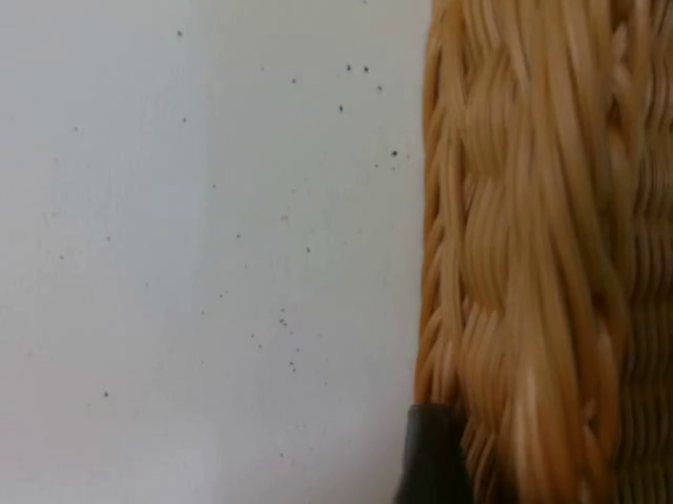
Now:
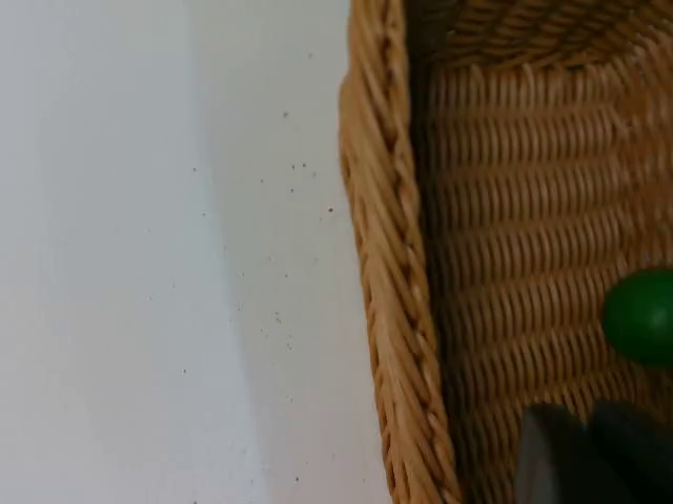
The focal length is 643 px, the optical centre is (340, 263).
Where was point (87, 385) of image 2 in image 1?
out of view
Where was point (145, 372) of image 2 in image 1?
[16, 397]
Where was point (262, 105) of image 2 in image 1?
out of view
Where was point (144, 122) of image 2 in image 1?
out of view
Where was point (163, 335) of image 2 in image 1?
[59, 335]
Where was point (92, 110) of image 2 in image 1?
out of view
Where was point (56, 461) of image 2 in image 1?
out of view
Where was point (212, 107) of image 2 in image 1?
out of view
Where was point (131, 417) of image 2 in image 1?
out of view
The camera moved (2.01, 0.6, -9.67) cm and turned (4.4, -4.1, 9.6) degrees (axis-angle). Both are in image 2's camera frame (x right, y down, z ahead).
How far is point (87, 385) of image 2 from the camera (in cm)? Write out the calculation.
Same point in image 1: out of view, so can't triangulate
Depth by eye ≈ 20.9 cm
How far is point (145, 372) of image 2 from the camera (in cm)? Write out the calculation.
Same point in image 1: (16, 397)
Lens distortion: small
With the camera's turn undone = (16, 397) rotated by (-4.4, 4.1, -9.6) degrees = (96, 492)
Parallax in y = 492 − 372 = 120 px
Pixels from centre = 492 − 263 = 229 px
Depth = (focal length × move down − pixels from centre × move ahead) / parallax = (643 × 0.6 − 229 × (-9.67)) / 120 = (385.8 − (-2214.43)) / 120 = 2600.23 / 120 = 21.7 cm
